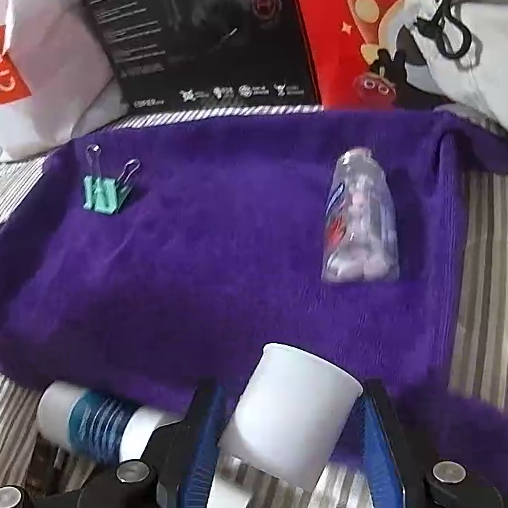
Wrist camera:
Pushing the green binder clip from its left side in the image, would it travel toward the middle or the edge of the photo?
Answer:
the middle
Split the photo with one vertical cut so the green binder clip and the white cup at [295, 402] land in different parts: is the white cup in the left or right part?
Answer:
right
Does the green binder clip fail to be nearer the camera than the white cup?
Answer:
yes
